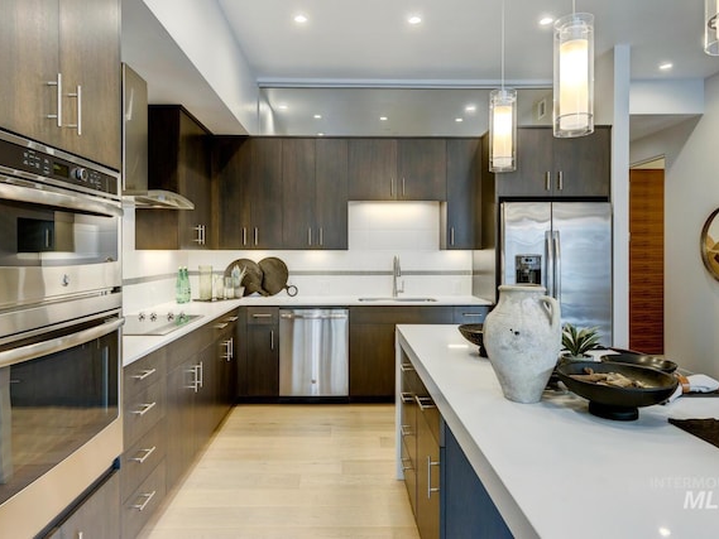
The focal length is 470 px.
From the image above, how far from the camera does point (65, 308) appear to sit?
1357 millimetres

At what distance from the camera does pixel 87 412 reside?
1511 mm

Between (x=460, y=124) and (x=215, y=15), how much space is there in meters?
2.45

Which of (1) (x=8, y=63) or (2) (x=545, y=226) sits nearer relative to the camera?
(1) (x=8, y=63)

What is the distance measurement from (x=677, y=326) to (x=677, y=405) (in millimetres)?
4689

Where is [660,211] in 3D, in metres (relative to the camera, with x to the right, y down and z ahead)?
(4.18, -0.81, 6.44)

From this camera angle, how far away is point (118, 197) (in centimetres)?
168

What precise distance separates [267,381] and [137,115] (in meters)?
2.55

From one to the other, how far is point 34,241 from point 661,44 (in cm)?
466

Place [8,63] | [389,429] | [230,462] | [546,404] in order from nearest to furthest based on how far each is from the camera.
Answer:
[8,63]
[546,404]
[230,462]
[389,429]

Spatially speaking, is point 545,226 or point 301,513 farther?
point 545,226

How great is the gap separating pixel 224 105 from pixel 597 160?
313 cm

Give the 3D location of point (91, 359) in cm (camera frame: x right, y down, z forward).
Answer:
(-86, 29, 153)

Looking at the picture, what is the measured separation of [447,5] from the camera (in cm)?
322

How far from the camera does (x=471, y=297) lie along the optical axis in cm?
467

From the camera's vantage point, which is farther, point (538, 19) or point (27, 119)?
point (538, 19)

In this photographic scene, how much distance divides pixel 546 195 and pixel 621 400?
10.6ft

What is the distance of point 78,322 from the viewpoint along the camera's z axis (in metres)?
1.43

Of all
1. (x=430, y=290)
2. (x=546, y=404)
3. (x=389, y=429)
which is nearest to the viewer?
(x=546, y=404)

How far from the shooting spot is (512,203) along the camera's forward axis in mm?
3964

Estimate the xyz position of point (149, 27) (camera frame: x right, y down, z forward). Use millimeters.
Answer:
(-992, -1150, 2253)

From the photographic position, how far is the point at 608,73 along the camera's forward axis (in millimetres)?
4051

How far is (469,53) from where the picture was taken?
3987 millimetres
